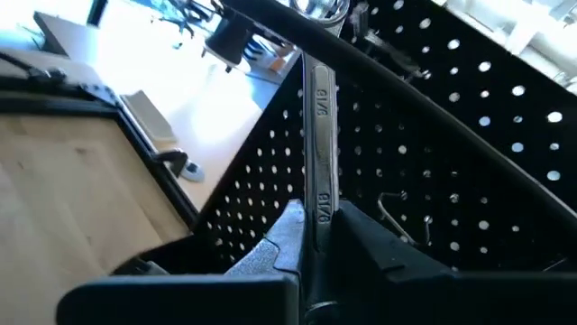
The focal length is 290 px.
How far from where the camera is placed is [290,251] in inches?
2.66

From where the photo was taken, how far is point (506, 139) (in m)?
0.186

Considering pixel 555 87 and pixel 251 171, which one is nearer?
pixel 555 87

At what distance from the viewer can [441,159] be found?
0.201 meters

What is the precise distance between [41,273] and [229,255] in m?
0.203

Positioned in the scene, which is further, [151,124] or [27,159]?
[151,124]

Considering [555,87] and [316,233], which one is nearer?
[316,233]

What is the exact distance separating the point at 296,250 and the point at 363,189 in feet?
0.572

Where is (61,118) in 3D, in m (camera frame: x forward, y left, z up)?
(0.487, 0.392, 0.078)

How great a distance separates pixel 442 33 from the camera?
19.5 centimetres

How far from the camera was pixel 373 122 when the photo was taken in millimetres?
223

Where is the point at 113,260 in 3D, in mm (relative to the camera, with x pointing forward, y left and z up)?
(373, 233, -123)

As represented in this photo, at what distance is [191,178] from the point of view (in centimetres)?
65.5

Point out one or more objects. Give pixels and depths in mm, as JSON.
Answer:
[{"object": "silver wrench", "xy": [321, 135], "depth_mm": 98}]

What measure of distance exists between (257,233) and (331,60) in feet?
0.842

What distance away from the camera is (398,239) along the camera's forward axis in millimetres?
73

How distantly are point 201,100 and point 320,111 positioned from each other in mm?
1062

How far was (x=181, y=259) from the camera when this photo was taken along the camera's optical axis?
31.8 cm
